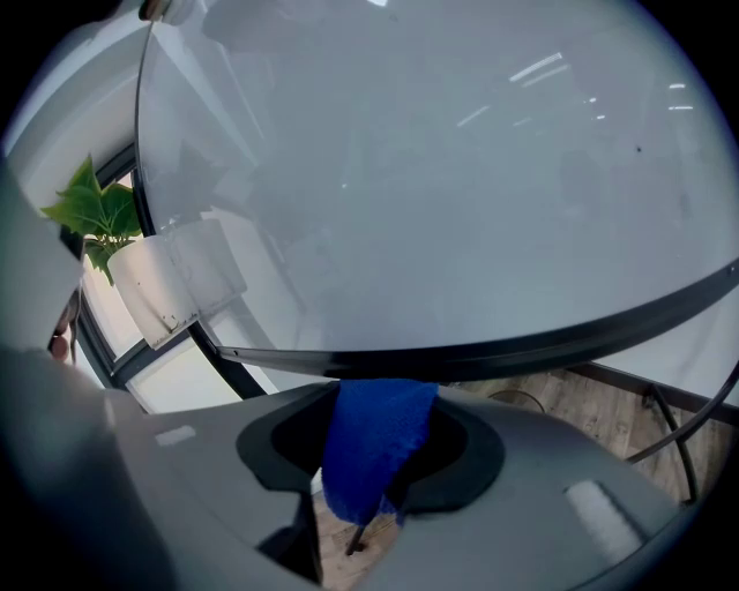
In this picture, how far from the camera is the spot at pixel (x=271, y=397)? (Unit: cm) Answer: 7.1
Distance of the spot at pixel (x=387, y=389) relative to the spot at pixel (x=344, y=414)? (Unit: cm) Answer: 2.6
Checking: how far is the spot at pixel (x=344, y=414) from my camera right now? (Unit: cm) Answer: 7.8
How far away does the spot at pixel (x=387, y=389) sit from the point where this was shot? (Unit: cm) Answer: 8.0
